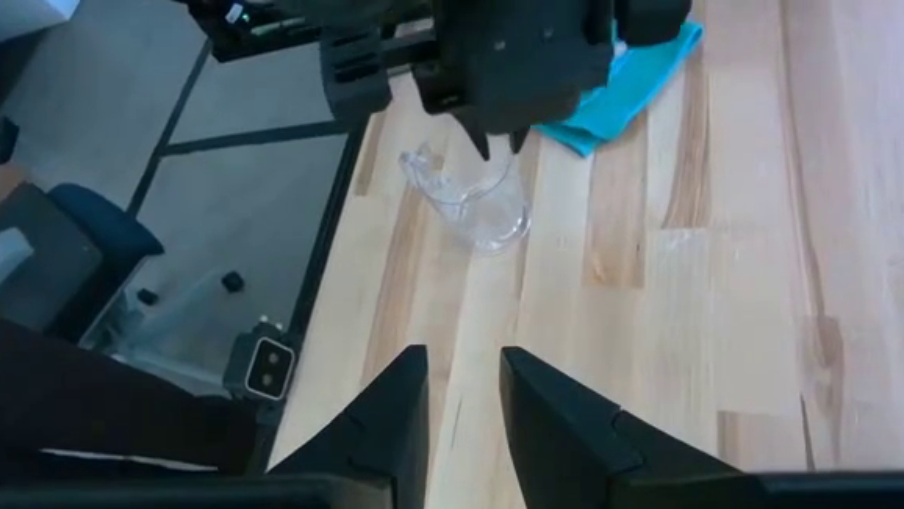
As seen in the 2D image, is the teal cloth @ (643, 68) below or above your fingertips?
above
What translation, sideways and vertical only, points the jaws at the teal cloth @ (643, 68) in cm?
right 17.0, up 7.3
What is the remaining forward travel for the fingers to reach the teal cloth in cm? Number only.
36.6
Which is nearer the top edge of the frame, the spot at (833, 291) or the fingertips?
the spot at (833, 291)
